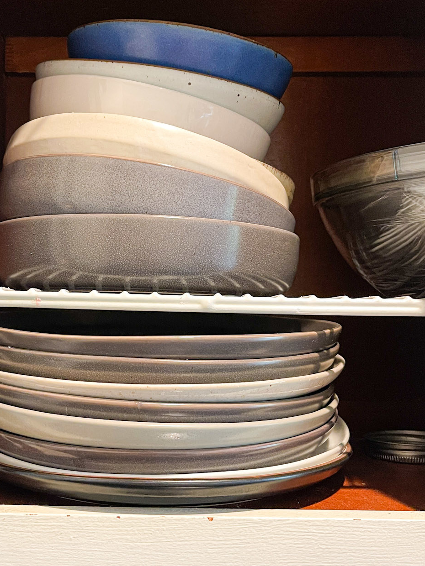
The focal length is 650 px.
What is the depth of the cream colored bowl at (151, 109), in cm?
74.5
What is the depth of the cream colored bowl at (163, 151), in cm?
68.8
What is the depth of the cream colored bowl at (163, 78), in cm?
75.0
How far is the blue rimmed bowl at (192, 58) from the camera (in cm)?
76.0
